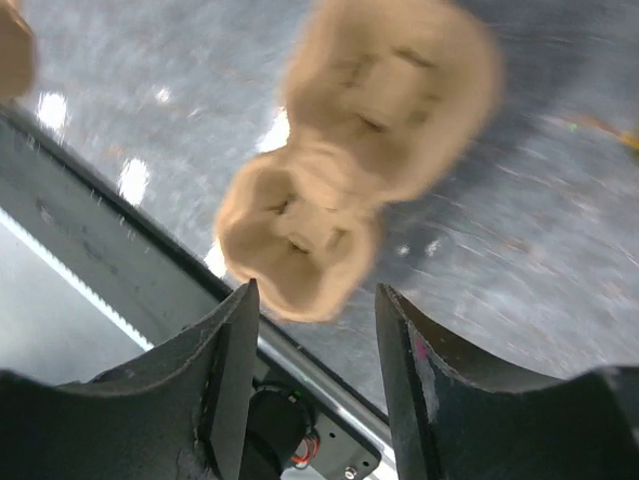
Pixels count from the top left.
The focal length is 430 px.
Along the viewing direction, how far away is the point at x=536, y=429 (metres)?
0.046 m
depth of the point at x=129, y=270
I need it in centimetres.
44.8 cm
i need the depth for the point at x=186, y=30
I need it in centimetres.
33.0 cm
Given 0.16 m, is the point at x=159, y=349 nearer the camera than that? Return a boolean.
true
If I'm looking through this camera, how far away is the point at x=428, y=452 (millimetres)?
79 mm
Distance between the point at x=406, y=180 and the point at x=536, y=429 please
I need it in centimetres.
19.7 cm
